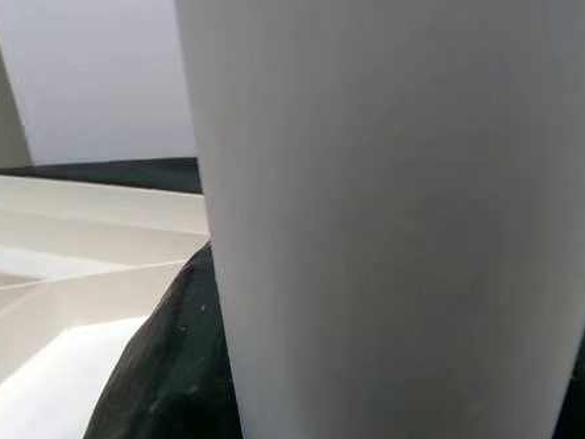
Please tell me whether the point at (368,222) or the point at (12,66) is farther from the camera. the point at (12,66)
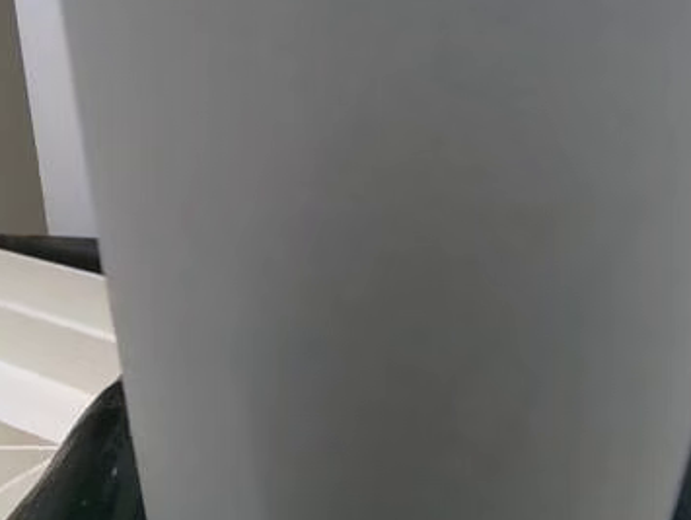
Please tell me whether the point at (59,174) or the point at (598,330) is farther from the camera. the point at (59,174)
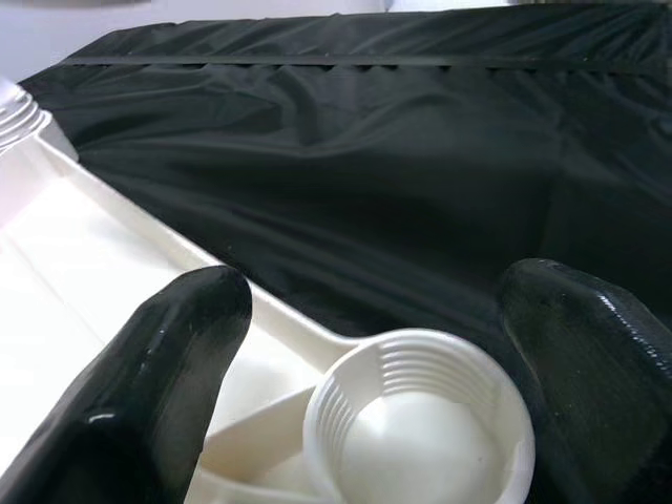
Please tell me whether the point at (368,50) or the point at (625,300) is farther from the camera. the point at (368,50)
